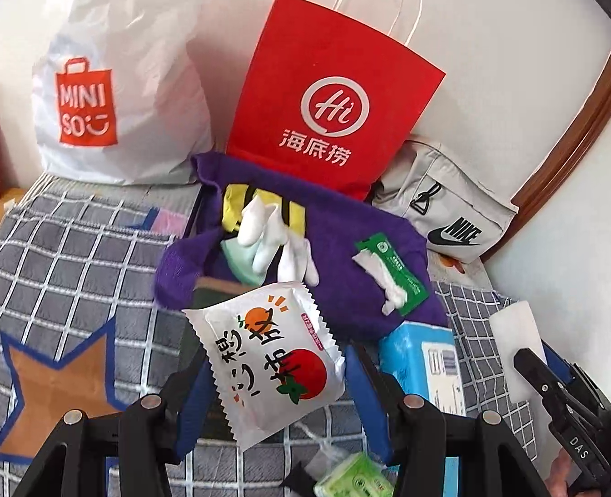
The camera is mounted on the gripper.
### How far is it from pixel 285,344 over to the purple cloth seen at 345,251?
About 11.0 in.

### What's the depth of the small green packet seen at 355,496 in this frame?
About 6.5 in.

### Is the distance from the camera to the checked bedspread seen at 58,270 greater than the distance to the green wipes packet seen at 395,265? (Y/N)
N.

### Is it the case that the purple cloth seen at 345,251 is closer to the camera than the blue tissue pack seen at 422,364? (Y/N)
N.

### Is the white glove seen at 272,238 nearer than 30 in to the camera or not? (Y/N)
Y.

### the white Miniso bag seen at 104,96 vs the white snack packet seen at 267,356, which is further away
The white Miniso bag.

